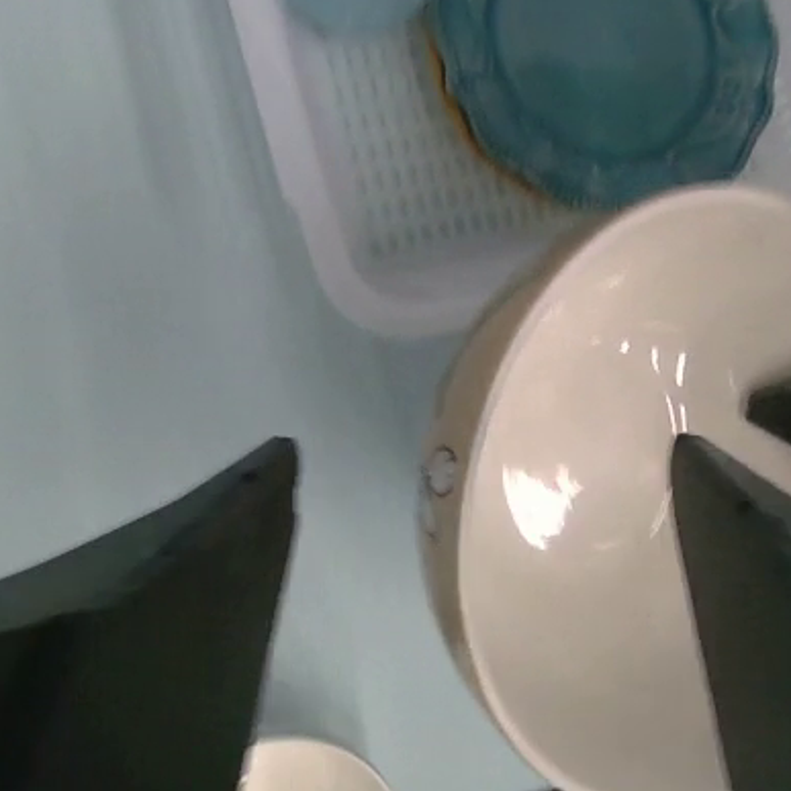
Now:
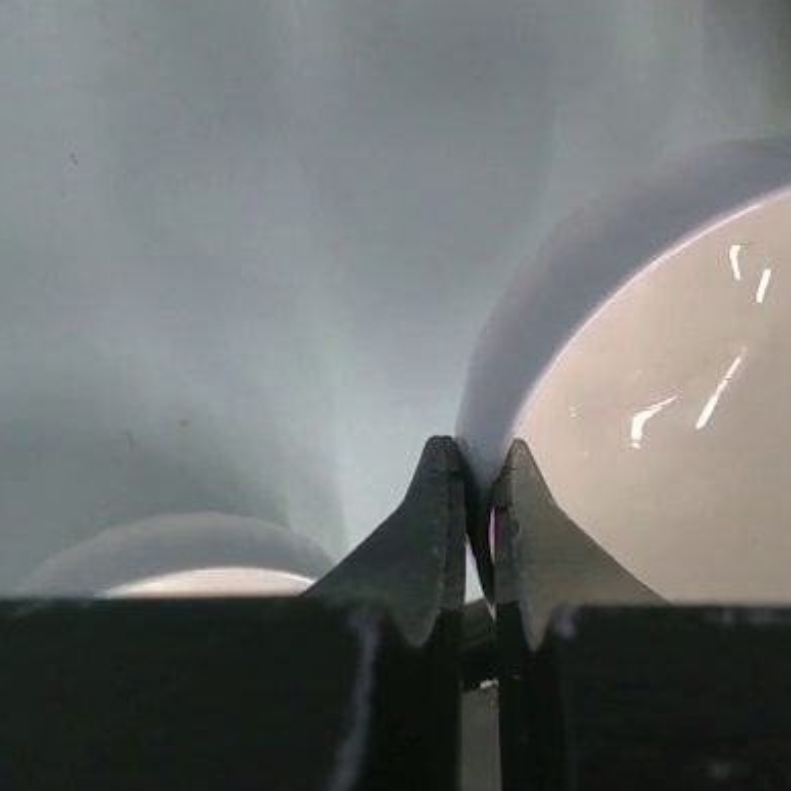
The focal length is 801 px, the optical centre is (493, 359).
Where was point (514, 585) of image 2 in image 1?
on the gripper
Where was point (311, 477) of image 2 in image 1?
[348, 711]
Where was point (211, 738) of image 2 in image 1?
on the gripper
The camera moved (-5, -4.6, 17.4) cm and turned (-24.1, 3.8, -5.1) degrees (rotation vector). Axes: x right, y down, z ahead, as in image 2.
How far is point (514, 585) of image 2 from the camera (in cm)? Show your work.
Match in image 1: it moves with the camera, so can't triangulate
Depth ~ 8.1 cm
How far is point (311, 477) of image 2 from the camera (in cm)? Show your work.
Match in image 1: (348, 711)
Lens distortion: small
Corrected for the turn = (348, 711) rotated by (24.1, -3.8, 5.1) degrees = (292, 341)
Parallax in y = 341 - 477 = -136 px
Pixels from centre = 341 - 359 = -18 px
Depth = (focal length * move down - pixels from centre * move ahead) / parallax = (801 * (-4.6) - (-18) * 17.4) / (-136) = (-3684.6 - (-313.2)) / (-136) = -3371.4 / (-136) = 24.8 cm
